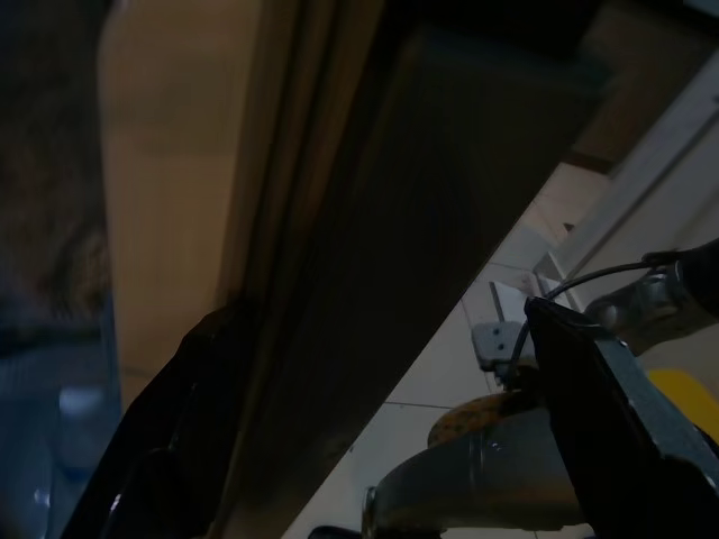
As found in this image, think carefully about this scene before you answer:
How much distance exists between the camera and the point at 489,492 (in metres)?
0.371

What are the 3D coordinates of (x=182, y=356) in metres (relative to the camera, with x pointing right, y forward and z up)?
(-0.032, 0.081, -0.016)

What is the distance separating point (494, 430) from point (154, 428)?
14.04 inches

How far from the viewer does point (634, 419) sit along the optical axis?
0.068m

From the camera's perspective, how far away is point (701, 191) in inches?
36.82

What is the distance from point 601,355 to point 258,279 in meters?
0.061

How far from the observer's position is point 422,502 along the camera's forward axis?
0.458 meters

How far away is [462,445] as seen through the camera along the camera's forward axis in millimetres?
402

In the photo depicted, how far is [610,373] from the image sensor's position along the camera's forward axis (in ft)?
0.243

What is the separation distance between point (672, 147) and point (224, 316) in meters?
1.146

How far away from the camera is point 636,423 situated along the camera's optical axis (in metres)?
0.067

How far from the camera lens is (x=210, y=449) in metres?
0.077

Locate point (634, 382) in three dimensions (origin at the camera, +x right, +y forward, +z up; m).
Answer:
(0.043, 0.072, -0.018)

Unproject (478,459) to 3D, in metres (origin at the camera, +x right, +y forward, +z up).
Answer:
(0.095, 0.381, -0.161)

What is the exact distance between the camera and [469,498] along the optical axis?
1.288 feet
